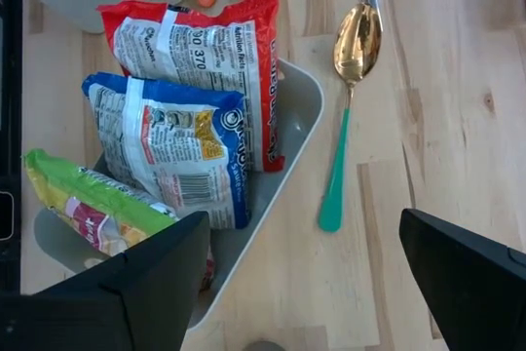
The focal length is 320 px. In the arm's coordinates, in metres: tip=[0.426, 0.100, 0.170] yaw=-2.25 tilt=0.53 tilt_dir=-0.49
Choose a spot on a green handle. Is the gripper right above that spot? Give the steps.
Green handle: at (330, 214)
Where the gripper would land: (317, 226)
Offset right in the image ~ 0.012 m
Offset up in the image ~ 0.011 m
Image right, in the arm's axes = (cos(yaw), sin(yaw)) = (cos(-2.25), sin(-2.25)) = (-0.628, -0.778)
Image up, in the arm's axes = (-sin(yaw), cos(yaw)) = (0.778, -0.628)
Move = offset right * image right + offset up * image up = 0.012 * (-0.628, -0.778) + 0.011 * (0.778, -0.628) = (0.001, -0.016) m
Target = tip + move = (0.426, 0.100) + (0.001, -0.016) = (0.427, 0.084) m
Length of the move = sqrt(0.001**2 + (-0.016)**2) = 0.016 m
Lined up (within 0.02 m)? 0.016 < 0.02, so yes
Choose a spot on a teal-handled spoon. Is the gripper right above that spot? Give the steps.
Teal-handled spoon: at (356, 47)
Where the gripper would land: (317, 226)
Offset right in the image ~ 0.037 m
Offset up in the image ~ 0.153 m
Image right, in the arm's axes = (cos(yaw), sin(yaw)) = (cos(-2.25), sin(-2.25)) = (-0.628, -0.778)
Image up, in the arm's axes = (-sin(yaw), cos(yaw)) = (0.778, -0.628)
Move = offset right * image right + offset up * image up = 0.037 * (-0.628, -0.778) + 0.153 * (0.778, -0.628) = (0.096, -0.125) m
Target = tip + move = (0.426, 0.100) + (0.096, -0.125) = (0.522, -0.025) m
Length of the move = sqrt(0.096**2 + (-0.125)**2) = 0.158 m
Lined up (within 0.02 m)? 0.158 >= 0.02, so no
